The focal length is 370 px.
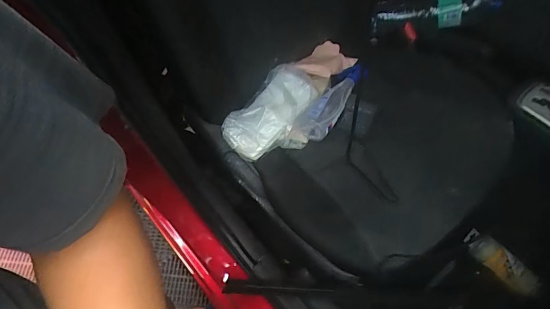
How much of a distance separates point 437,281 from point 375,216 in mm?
359

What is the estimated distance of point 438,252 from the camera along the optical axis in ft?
2.97

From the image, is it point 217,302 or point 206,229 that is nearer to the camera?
point 206,229

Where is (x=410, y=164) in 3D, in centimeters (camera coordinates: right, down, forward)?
(25.9, 1.9, 70.6)

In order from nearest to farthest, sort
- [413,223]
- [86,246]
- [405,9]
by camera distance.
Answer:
[86,246], [413,223], [405,9]

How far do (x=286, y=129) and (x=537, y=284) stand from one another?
0.68 meters

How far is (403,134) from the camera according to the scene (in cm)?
75.1

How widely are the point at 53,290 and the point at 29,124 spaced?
14.4cm

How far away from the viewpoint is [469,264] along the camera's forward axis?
35.41 inches

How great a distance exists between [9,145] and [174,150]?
1.587 ft

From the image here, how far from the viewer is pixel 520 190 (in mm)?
846

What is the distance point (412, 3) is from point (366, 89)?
27.3 centimetres

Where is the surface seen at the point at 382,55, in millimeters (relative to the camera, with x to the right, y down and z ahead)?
(233, -214, 797)

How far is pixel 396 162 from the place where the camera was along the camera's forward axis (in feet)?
2.33

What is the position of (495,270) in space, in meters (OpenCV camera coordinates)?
(0.531, 0.278, 0.888)

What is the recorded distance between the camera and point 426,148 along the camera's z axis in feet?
2.40

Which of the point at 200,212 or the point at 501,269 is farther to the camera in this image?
the point at 501,269

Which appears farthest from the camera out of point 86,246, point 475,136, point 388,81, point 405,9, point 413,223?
point 405,9

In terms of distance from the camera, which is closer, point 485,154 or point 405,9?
point 485,154

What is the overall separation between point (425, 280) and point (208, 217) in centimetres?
53.2

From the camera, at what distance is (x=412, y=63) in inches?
31.95

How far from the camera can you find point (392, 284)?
2.794 feet

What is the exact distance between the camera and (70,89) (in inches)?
10.07
